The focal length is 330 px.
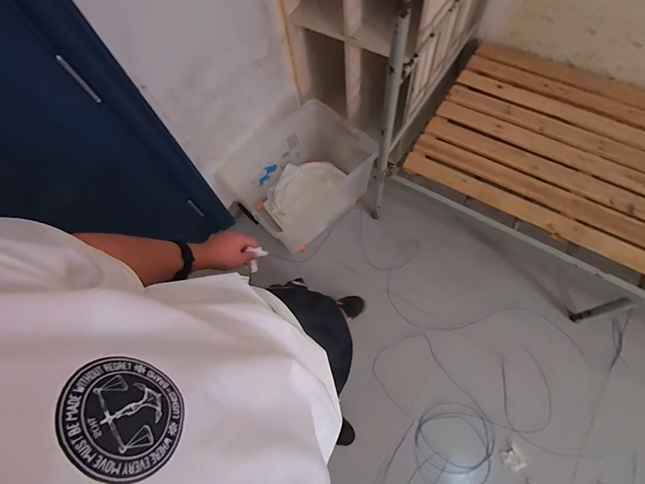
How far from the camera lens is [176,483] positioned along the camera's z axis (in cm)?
16.6

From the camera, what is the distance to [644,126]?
1.378 m

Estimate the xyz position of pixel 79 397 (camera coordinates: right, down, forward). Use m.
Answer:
(-0.113, 0.072, 0.154)

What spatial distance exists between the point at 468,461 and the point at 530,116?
1.448 metres

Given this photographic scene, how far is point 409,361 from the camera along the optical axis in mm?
1461

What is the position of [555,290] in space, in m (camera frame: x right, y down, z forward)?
(1.042, 0.219, 1.486)

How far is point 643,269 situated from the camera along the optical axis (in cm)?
116.3

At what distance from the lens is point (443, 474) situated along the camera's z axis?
1318 millimetres

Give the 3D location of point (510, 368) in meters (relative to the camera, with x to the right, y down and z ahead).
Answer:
(0.813, 0.546, 1.434)

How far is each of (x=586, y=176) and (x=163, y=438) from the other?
163.5 cm

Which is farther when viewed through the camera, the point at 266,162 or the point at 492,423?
the point at 266,162

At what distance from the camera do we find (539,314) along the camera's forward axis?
4.849 ft

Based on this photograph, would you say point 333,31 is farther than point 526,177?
Yes

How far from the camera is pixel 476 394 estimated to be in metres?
1.425

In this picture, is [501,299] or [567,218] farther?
[501,299]

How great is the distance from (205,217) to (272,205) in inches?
14.43

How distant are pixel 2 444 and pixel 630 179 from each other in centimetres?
176.7

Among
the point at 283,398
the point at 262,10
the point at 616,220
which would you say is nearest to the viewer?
the point at 283,398

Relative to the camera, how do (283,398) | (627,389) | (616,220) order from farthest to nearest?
(627,389) → (616,220) → (283,398)

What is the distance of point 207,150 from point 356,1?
82.5cm

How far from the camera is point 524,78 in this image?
5.040ft

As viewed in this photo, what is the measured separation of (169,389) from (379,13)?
143.3cm

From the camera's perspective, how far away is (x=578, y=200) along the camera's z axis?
125.2 centimetres
